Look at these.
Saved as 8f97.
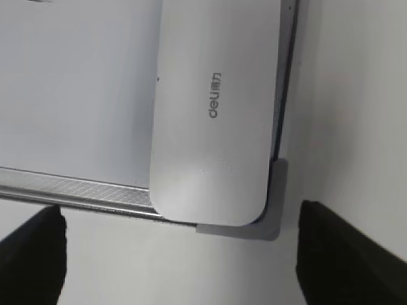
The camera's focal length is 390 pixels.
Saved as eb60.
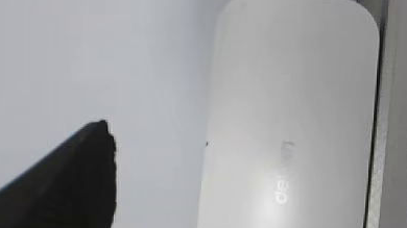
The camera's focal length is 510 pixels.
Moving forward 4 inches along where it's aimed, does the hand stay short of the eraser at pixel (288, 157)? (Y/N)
N
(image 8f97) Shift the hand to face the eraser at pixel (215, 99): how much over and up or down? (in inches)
0.9 right; 0.2 up
